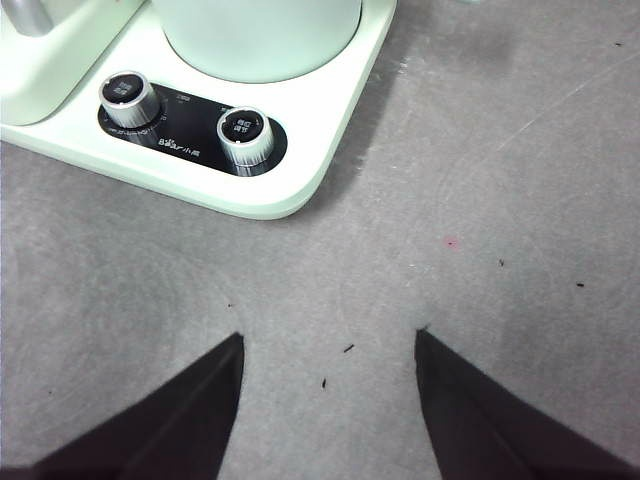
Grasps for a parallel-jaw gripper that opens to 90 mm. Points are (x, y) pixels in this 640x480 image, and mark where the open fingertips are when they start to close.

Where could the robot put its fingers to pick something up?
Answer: [[94, 124], [174, 89]]

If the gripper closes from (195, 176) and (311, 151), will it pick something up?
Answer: No

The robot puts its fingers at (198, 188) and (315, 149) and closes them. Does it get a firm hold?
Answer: No

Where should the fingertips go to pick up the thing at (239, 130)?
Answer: [[206, 151], [288, 132]]

